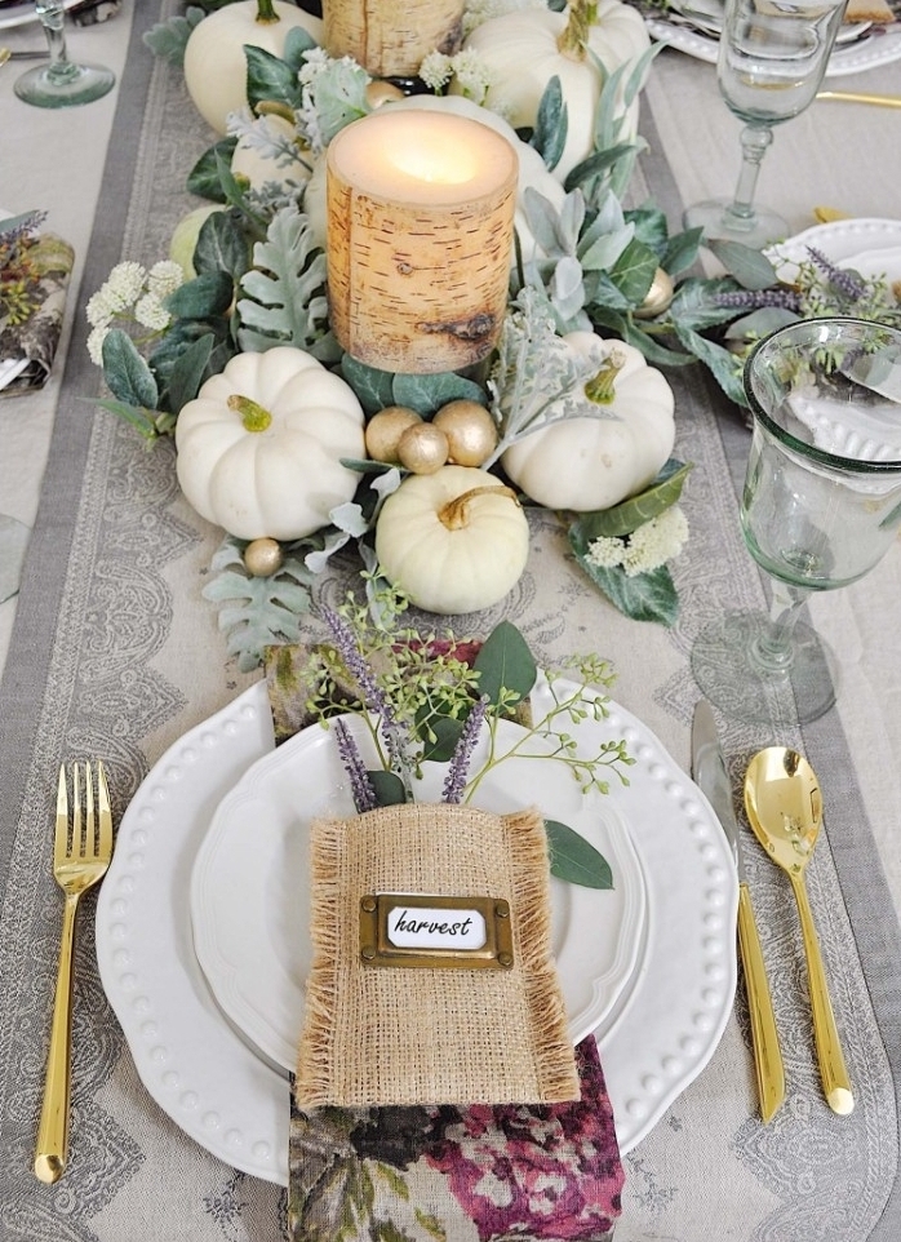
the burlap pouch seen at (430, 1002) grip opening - 11.8 centimetres
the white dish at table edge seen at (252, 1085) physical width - 26.8 centimetres
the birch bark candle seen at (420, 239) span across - 9.2 centimetres
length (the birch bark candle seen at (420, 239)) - 13.4 centimetres
